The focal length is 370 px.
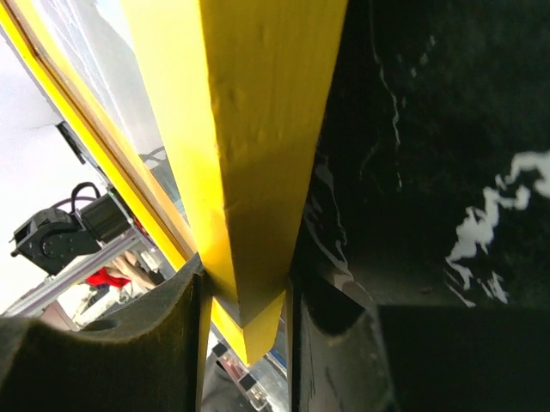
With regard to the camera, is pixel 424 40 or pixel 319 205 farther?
pixel 319 205

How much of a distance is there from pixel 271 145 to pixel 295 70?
1.5 cm

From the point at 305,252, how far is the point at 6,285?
35.20 inches

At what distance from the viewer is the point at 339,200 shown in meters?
0.10

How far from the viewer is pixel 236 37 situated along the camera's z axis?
48 millimetres

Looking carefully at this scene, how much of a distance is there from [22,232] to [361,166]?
1.833 feet

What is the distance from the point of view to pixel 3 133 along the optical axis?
2.234 ft

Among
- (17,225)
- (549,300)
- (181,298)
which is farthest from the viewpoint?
(17,225)

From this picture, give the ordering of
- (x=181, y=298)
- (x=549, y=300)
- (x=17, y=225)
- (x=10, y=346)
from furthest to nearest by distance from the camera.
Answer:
1. (x=17, y=225)
2. (x=181, y=298)
3. (x=549, y=300)
4. (x=10, y=346)

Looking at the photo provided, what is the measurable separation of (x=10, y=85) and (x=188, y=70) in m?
0.79

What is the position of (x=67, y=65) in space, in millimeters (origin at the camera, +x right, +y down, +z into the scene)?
(-146, -99, 259)

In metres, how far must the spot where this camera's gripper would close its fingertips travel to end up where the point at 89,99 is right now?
0.18

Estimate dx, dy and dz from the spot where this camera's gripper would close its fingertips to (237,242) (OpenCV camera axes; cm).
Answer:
(0.2, -1.1, -6.1)

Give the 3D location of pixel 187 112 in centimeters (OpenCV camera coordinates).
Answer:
(-1.4, -1.6, 6.1)

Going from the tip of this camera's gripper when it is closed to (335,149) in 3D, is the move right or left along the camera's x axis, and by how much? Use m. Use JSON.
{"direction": "right", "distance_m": 0.025}

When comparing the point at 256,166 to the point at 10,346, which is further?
the point at 256,166

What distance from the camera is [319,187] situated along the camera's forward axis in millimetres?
107

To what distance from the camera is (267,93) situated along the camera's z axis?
0.190 feet

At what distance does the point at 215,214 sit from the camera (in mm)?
82

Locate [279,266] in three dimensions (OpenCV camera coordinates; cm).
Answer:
(0.1, 1.9, 11.5)

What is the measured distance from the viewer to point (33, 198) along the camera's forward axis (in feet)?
2.49

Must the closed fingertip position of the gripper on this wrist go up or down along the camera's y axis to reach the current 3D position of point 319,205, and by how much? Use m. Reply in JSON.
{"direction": "up", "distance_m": 0.019}

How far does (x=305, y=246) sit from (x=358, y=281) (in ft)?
0.08

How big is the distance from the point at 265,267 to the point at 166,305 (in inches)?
1.21

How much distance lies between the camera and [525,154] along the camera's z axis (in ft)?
0.18

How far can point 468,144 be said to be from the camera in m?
0.06
